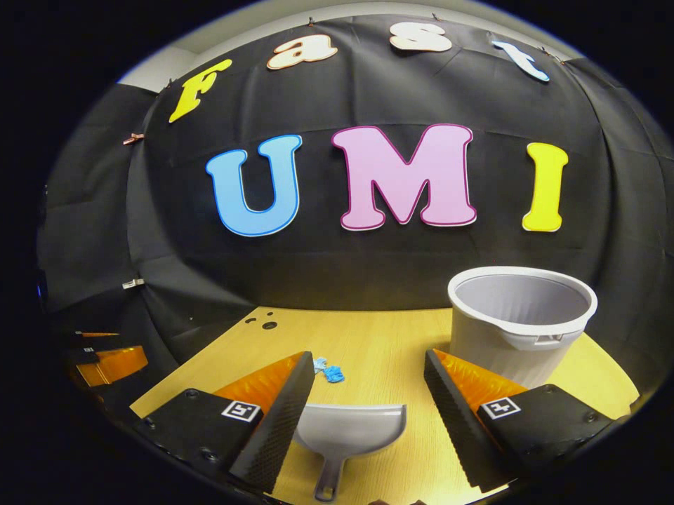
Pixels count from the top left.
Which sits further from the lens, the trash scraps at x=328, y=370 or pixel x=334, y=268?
Pixel x=334, y=268.
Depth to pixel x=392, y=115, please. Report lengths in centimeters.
Approx. 44.6 centimeters.
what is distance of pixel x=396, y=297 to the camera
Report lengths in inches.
Approx. 24.3 inches.
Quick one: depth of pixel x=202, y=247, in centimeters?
Approx. 67.7 centimeters.
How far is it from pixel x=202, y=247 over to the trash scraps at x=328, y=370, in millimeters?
Approx. 595 millimeters.
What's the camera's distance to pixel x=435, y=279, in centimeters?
Approx. 56.7 centimeters.
